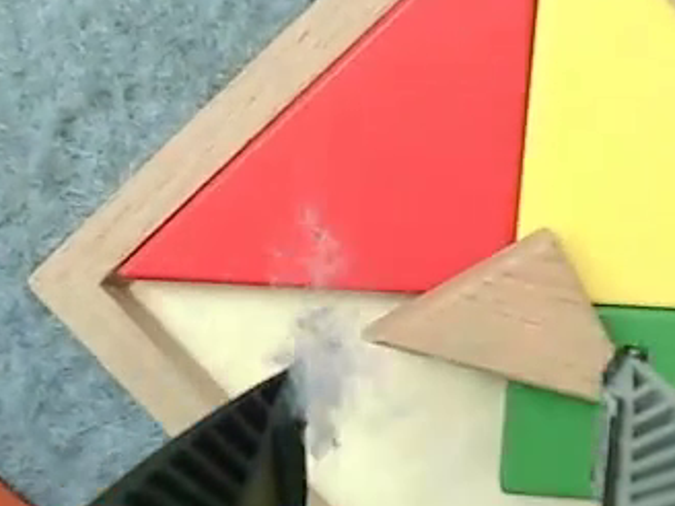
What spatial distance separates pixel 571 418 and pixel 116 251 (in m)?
0.08

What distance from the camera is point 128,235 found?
161 millimetres

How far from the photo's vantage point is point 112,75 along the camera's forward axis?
0.544 feet

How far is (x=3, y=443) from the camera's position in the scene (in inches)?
7.10

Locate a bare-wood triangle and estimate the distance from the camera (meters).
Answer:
[517,321], 0.154 meters

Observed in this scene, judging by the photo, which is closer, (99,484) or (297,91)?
(297,91)

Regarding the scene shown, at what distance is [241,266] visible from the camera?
0.524 ft

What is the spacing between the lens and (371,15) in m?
0.15

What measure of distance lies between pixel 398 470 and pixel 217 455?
0.210ft

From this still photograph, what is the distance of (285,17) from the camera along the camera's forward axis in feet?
0.53

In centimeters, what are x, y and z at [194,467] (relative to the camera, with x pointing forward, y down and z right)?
(10.9, 2.5, -1.7)

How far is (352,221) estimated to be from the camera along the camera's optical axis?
0.512 feet

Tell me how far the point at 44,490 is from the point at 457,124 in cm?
10.6

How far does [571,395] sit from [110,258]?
8.3cm

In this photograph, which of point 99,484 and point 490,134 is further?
point 99,484

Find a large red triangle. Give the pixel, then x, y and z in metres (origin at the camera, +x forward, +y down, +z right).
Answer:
(379, 136), at (0.153, -0.019, 0.007)

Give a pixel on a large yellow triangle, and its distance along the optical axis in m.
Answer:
(671, 153), 0.148 m

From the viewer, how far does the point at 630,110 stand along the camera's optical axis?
0.486 feet

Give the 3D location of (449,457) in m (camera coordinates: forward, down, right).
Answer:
(0.169, 0.037, 0.020)
